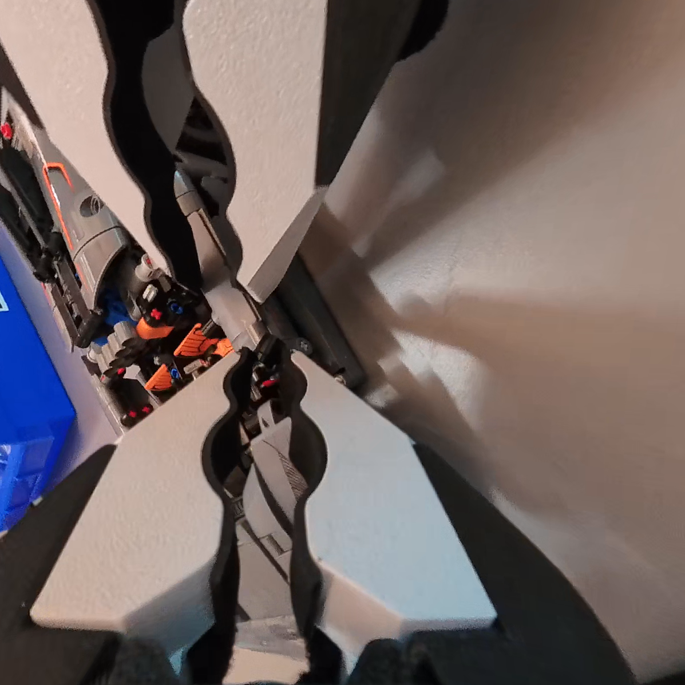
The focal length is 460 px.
Operator: Could you check which is nearer to the camera, the surface at 272,284 or the surface at 209,460?
Robot: surface at 209,460
Operator: I'm wondering how far the surface at 141,94 is from the surface at 450,213. Give it in inches. Number only.
Robot: 3.8
Operator: The surface at 422,64 and the surface at 141,94: which is further from the camera?
Robot: surface at 422,64
